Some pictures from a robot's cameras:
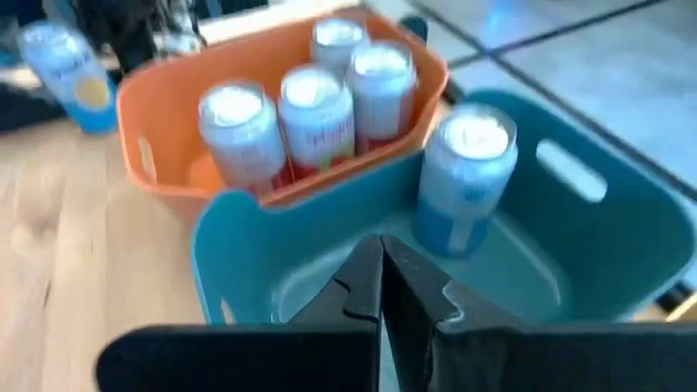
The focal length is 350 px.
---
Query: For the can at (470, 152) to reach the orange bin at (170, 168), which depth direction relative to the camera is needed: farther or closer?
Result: farther
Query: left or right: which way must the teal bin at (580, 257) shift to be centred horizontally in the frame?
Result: left
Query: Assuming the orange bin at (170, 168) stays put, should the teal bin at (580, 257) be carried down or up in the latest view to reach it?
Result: up
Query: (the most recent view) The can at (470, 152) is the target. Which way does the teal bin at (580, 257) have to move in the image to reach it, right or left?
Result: left
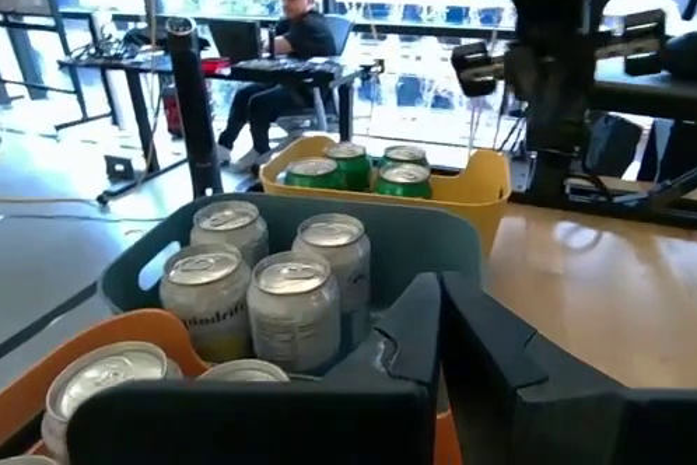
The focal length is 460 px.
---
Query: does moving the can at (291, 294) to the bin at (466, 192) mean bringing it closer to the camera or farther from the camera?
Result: farther
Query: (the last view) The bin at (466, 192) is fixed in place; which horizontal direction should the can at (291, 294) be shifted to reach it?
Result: right
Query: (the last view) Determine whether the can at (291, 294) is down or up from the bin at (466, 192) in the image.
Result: down
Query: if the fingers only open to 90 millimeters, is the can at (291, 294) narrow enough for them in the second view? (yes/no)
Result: yes
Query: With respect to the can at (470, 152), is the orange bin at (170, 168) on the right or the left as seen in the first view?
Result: left
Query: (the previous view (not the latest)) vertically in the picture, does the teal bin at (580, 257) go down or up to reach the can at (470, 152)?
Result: up
